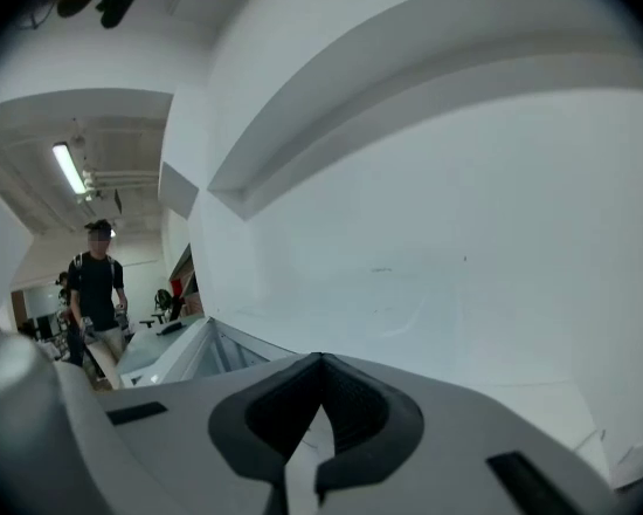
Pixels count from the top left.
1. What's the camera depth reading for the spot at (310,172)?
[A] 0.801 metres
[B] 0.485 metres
B
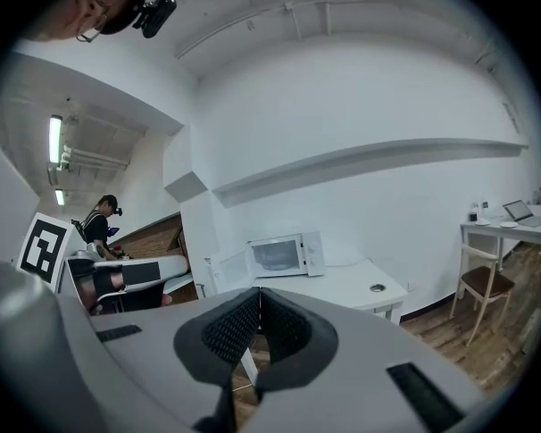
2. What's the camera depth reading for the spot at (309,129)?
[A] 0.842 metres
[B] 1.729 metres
A
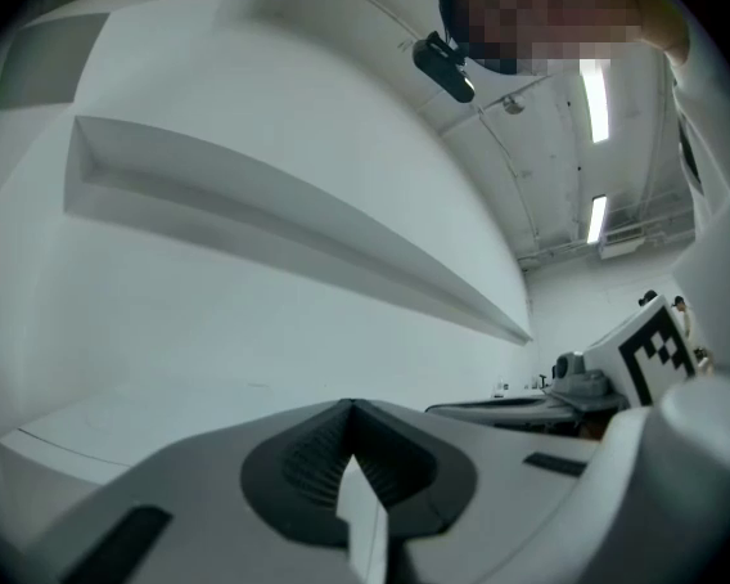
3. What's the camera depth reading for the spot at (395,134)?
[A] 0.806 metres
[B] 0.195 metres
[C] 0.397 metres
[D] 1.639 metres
A
